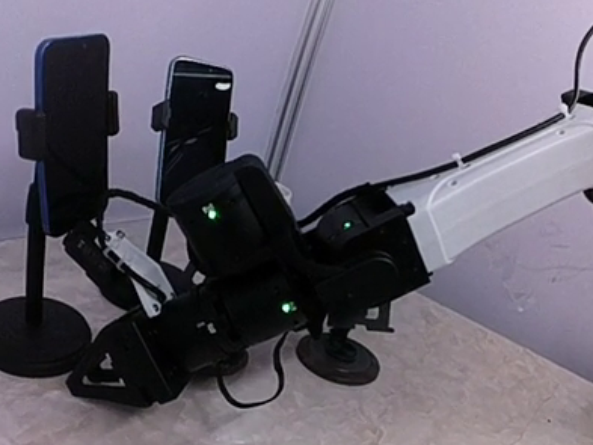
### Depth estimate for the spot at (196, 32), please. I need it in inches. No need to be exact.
31 in

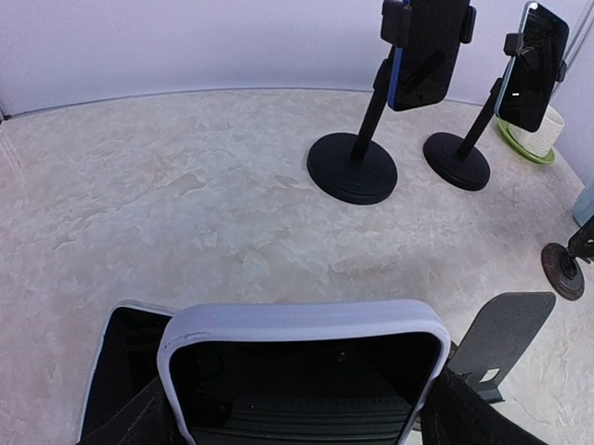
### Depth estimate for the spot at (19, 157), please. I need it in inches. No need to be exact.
13 in

